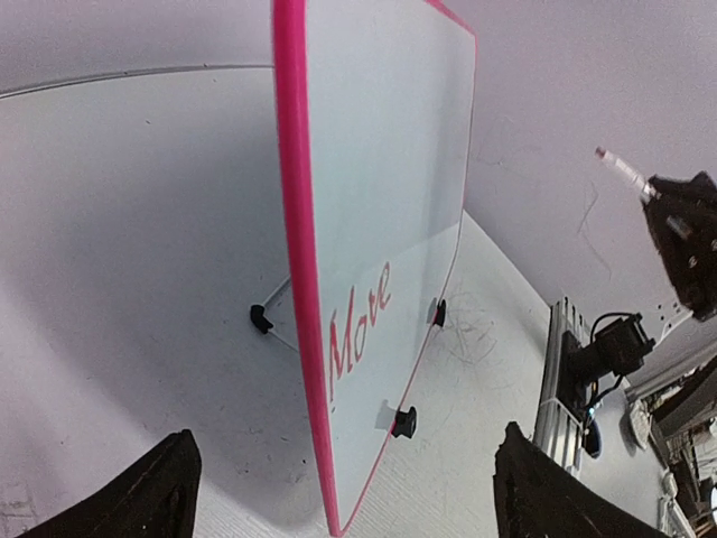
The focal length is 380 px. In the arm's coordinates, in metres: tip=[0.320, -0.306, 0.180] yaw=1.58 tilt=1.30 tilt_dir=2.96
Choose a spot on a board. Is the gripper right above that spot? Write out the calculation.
Board: pixel (376, 73)
Spot straight below the gripper: (200, 508)
Offset right in the image: about -0.030 m, after correcting for the viewing angle (in raw pixels, the point is right of the landing spot)
Offset up in the image: about 0.087 m
Image right, in the arm's axes = (cos(yaw), sin(yaw)) = (cos(1.58), sin(1.58)) = (-0.009, 1.000)
Image up, in the arm's axes = (-sin(yaw), cos(yaw)) = (-1.000, -0.009)
Move = offset right * image right + offset up * image up = -0.030 * (-0.009, 1.000) + 0.087 * (-1.000, -0.009) = (-0.087, -0.031) m
Goal = tip + move = (0.320, -0.306) + (-0.087, -0.031) = (0.233, -0.337) m
Length of the move = sqrt((-0.087)^2 + (-0.031)^2) = 0.092 m
Lined up (within 0.02 m)? 0.092 >= 0.02, so no
